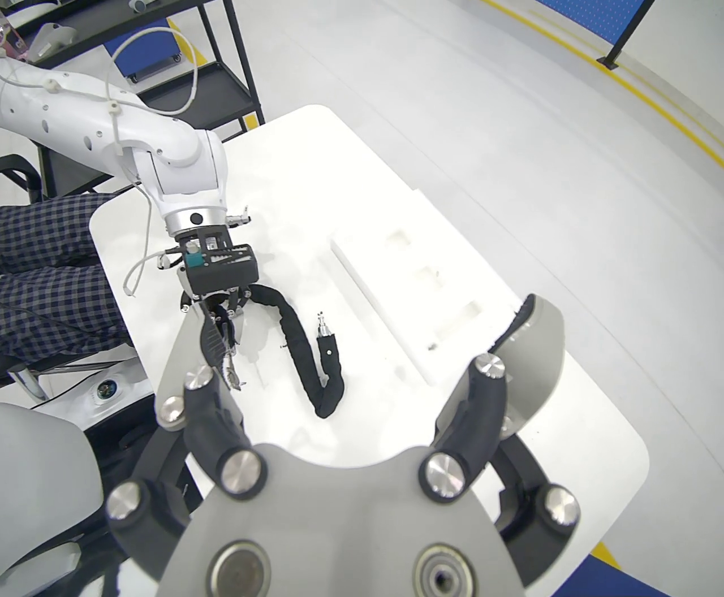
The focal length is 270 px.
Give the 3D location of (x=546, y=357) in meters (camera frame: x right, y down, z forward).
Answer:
(0.059, 0.022, 0.080)

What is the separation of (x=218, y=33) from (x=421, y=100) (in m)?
1.50

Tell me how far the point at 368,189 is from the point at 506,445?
54.8cm

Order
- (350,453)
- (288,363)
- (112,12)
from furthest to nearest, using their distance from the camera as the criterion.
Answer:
(112,12), (288,363), (350,453)

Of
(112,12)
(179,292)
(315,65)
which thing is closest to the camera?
(179,292)

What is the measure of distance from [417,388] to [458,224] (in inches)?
40.08

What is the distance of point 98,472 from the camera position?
14.72 inches

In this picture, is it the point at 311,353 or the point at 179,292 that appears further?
the point at 179,292

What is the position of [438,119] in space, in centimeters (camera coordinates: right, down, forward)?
(48.7, -95.9, 150.5)

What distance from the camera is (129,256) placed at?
50.3 centimetres

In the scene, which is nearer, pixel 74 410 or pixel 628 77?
pixel 74 410

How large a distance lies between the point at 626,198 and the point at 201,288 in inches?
77.94

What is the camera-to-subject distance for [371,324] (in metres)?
0.47

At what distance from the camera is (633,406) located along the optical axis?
95.2 centimetres

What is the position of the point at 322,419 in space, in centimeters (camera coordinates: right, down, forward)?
(-4.9, 20.6, 41.6)

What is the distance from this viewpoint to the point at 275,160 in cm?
59.2

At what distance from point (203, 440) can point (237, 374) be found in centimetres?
41.1

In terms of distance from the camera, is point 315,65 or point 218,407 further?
point 315,65

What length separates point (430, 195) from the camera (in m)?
1.31

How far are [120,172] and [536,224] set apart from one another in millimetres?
1513

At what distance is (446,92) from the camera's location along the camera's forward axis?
159.4 cm

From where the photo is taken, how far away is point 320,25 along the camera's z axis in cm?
181.8

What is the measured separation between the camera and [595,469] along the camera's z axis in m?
0.39
